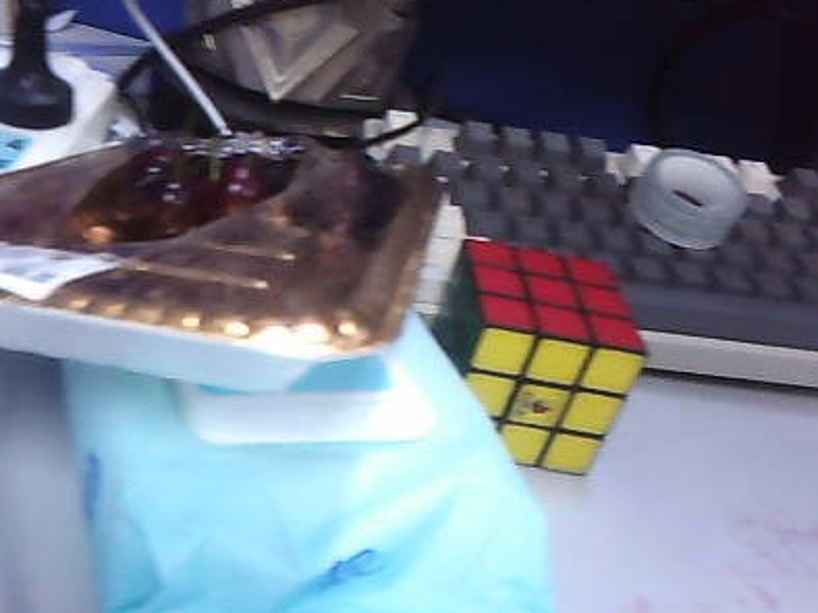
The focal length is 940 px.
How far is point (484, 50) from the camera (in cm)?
56.4
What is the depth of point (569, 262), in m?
0.349
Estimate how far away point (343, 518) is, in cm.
23.5
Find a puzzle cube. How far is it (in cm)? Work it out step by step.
Location: (538, 331)
Edges: (436, 321), (629, 386)
Size in pixels = sqrt((629 - 436)**2 + (386 - 321)**2) = 204 px
Actual size ~ 7.3 cm
Distance = focal length * actual size / size in pixels = 940 * 7.3 / 204 = 33.6 cm
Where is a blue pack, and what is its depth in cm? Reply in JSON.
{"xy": [243, 553], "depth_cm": 21.9}
